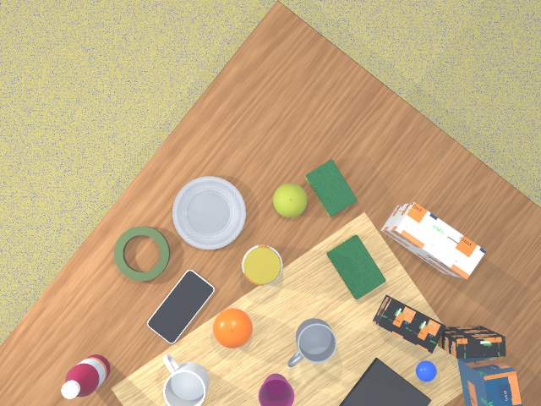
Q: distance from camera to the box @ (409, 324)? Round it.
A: 5 ft.
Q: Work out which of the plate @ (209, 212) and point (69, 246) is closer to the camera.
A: The plate @ (209, 212).
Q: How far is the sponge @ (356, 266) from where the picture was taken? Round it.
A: 6 ft.
